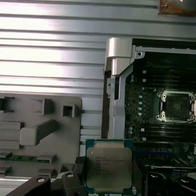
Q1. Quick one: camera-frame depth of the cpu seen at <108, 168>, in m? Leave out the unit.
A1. 0.149

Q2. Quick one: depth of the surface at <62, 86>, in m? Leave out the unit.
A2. 0.414

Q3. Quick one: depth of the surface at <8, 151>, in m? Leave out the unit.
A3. 0.402

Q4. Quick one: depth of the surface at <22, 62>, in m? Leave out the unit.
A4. 0.417

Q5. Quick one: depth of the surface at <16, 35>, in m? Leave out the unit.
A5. 0.419

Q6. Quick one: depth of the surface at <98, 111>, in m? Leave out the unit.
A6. 0.411

